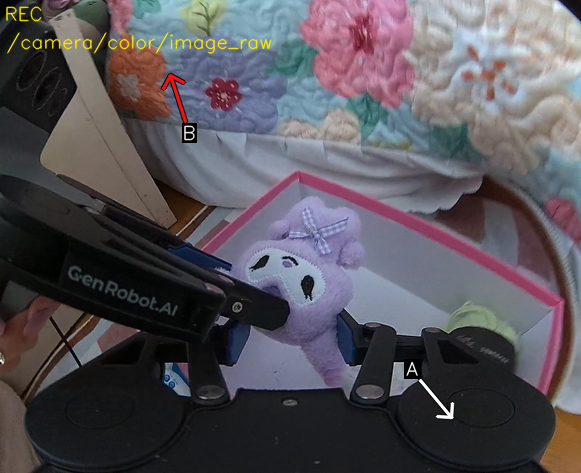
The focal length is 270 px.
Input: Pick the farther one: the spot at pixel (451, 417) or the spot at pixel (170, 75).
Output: the spot at pixel (170, 75)
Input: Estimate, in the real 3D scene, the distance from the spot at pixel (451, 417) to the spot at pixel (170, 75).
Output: 39.7 centimeters
